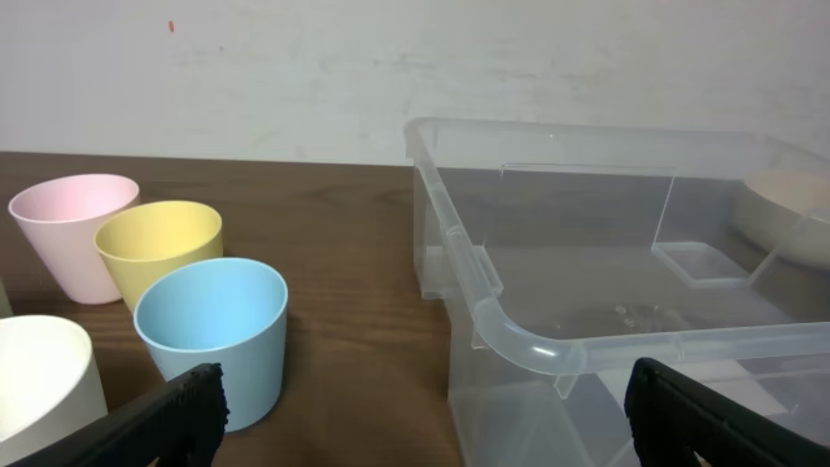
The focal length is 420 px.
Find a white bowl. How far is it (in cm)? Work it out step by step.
Pixel: (782, 195)
Edges: (781, 170), (781, 254)
Size in pixels = 254 - 170 = 84 px
True size ≈ 8.0 cm
Depth = focal length · true size / size in pixels = 420 · 8.0 / 84 = 40.0 cm
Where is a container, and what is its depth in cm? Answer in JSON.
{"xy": [594, 267], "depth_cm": 43.2}
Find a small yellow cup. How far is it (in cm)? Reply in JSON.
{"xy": [157, 238], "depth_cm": 31.3}
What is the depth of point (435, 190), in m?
0.247
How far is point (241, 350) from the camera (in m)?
0.214
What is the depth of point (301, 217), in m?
0.473
